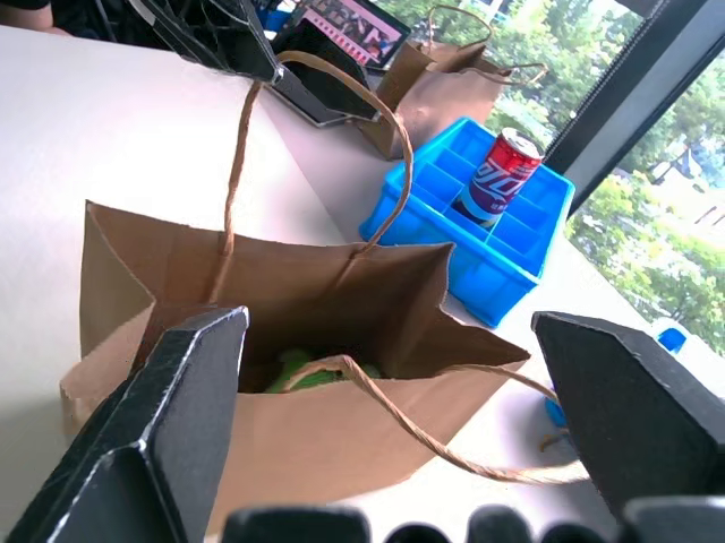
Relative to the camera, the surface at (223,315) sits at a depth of 9.3 cm.
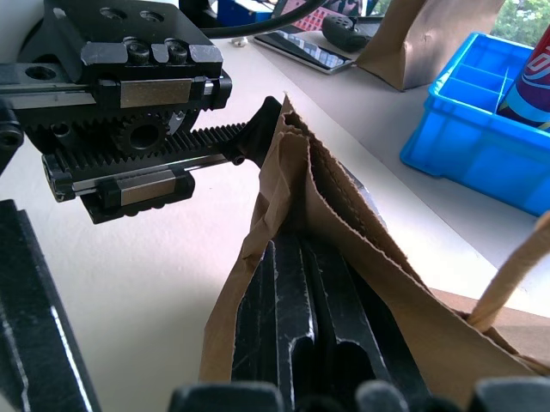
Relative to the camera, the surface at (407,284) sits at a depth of 7.0 cm.
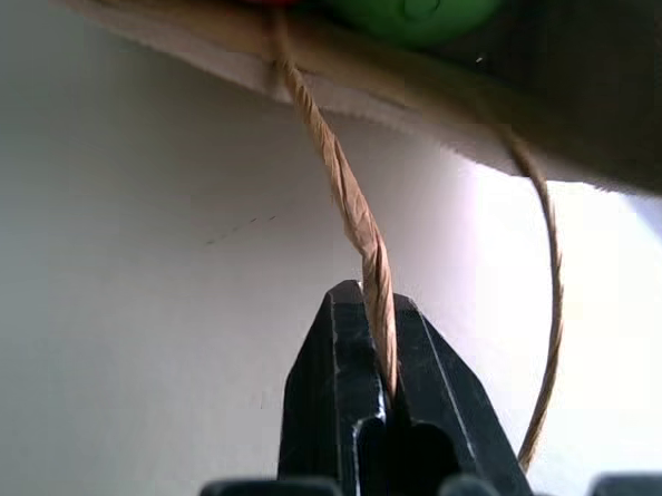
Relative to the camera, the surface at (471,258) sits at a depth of 17.5 cm.
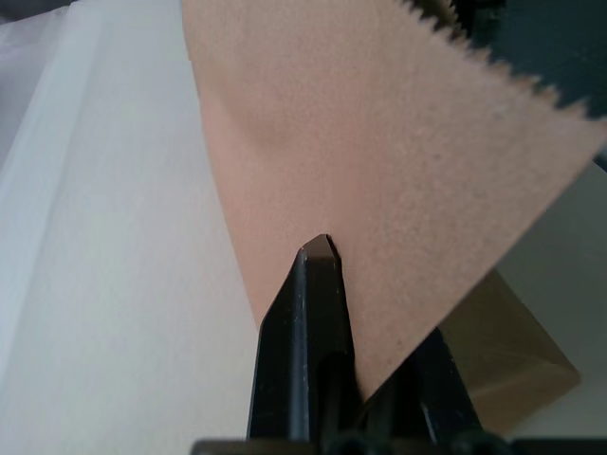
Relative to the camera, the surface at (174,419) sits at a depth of 15.7 cm.
